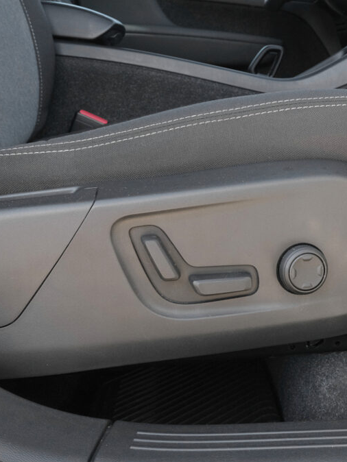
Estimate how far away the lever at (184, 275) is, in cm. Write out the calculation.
Edge pixels: (129, 236), (257, 289)
Actual size ~ 12.9 cm
Size in pixels = sqrt((257 - 129)**2 + (289 - 236)**2) = 139 px
Focal length ~ 600 px
Distance from the camera = focal length * actual size / size in pixels = 600 * 12.9 / 139 = 55.7 cm
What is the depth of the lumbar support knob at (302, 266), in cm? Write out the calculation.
Edge pixels: (302, 244), (302, 294)
Actual size ~ 4.7 cm
Size in pixels = 294 - 244 = 50 px
Distance from the camera = focal length * actual size / size in pixels = 600 * 4.7 / 50 = 56.4 cm
